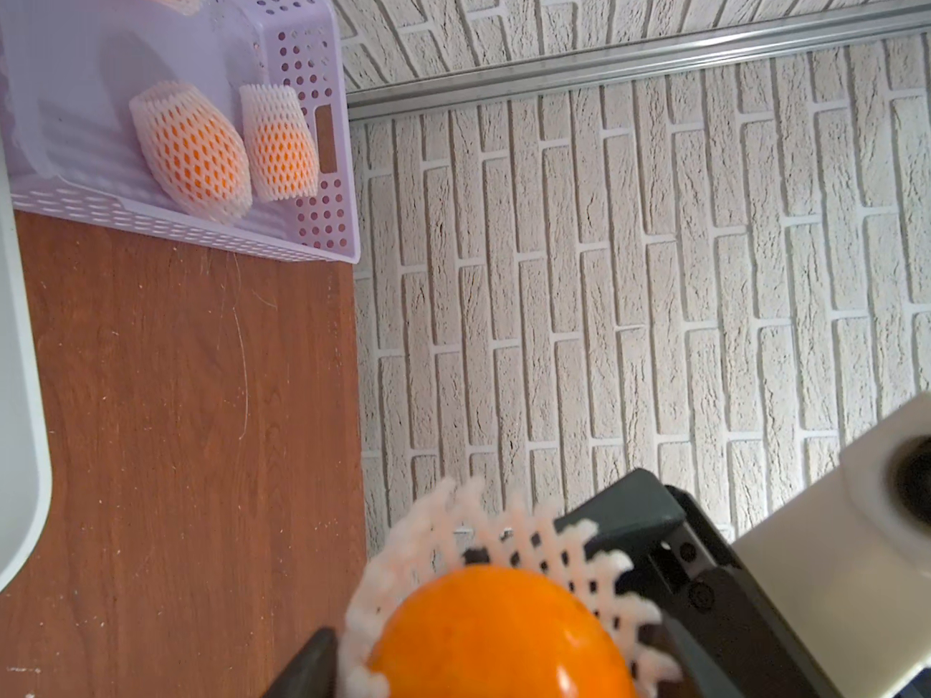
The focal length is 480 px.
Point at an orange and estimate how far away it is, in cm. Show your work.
Location: (503, 665)
Endpoints: (382, 672), (629, 672)
Span in the image = 629 - 382 = 247 px
Physical span ≈ 4.0 cm
Depth = focal length × physical span / span in the image = 480 × 4.0 / 247 = 7.8 cm
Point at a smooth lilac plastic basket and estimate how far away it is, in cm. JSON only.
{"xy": [73, 44], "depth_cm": 31.2}
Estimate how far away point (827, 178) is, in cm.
63.4
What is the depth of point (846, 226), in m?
0.63
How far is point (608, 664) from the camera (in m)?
0.08
